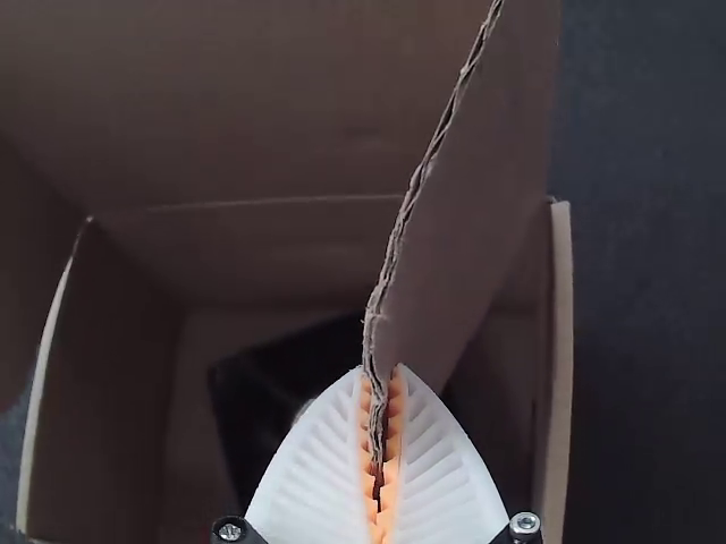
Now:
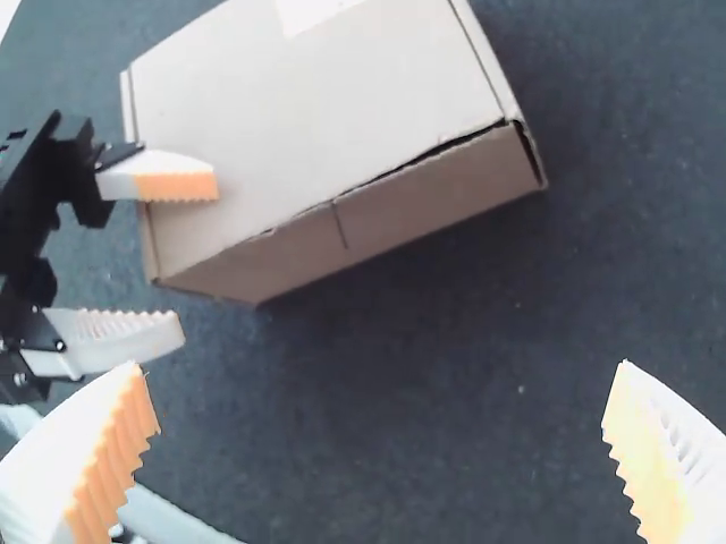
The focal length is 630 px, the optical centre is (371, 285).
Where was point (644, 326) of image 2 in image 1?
out of view
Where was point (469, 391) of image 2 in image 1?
out of view
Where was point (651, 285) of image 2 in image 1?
out of view
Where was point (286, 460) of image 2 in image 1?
out of view
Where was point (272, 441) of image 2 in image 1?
out of view
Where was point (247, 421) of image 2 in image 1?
out of view
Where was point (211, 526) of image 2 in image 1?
out of view
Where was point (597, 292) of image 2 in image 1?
out of view
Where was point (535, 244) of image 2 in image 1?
out of view
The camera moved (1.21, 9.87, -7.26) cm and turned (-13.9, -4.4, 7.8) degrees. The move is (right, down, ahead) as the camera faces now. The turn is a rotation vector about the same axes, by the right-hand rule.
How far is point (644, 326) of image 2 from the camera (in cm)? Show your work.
Same point in image 1: out of view, so can't triangulate
Depth by eye ≈ 26.9 cm
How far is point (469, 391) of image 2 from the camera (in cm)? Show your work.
Same point in image 1: out of view, so can't triangulate
Depth by eye ≈ 29.6 cm
